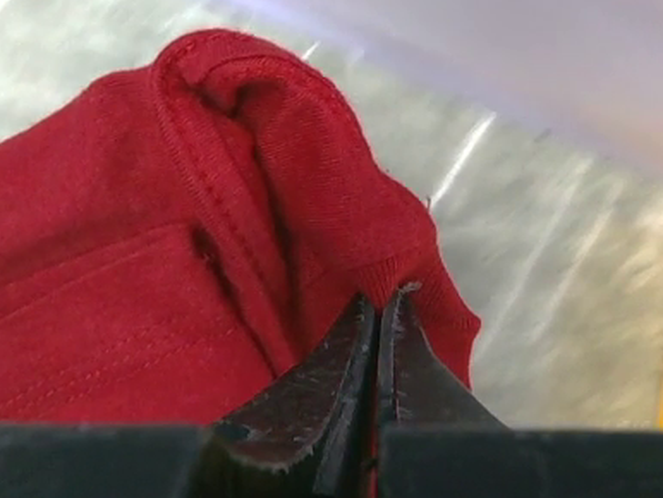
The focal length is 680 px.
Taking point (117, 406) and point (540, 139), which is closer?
point (117, 406)

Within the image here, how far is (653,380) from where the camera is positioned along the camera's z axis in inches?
10.26

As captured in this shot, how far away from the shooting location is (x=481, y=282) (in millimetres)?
241

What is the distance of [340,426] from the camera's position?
80 mm

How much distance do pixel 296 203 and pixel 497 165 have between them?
124 mm

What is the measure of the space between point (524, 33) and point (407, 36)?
0.136 feet

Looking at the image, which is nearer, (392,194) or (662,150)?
(392,194)

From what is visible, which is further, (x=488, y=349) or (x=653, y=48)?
(x=488, y=349)

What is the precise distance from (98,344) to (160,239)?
28 mm

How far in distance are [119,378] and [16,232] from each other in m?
0.040

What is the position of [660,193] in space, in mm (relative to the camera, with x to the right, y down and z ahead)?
(135, -23, 263)

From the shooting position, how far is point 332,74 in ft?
0.742

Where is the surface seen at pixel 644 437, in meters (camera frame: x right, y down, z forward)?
(0.016, 0.009, 0.033)

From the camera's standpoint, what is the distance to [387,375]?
0.098 metres

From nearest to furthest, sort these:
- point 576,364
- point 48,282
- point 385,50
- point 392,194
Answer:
point 392,194 → point 48,282 → point 385,50 → point 576,364

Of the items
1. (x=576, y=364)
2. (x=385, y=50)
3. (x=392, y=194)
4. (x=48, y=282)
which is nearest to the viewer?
(x=392, y=194)

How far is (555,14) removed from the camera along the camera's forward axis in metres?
0.174

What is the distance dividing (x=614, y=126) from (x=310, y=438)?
0.673ft

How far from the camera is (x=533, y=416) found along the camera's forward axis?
247 millimetres

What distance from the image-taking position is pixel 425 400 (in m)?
0.087

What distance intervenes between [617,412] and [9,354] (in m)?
0.211

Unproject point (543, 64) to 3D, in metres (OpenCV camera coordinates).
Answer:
(0.067, -0.059, 0.206)

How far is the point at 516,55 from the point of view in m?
0.205
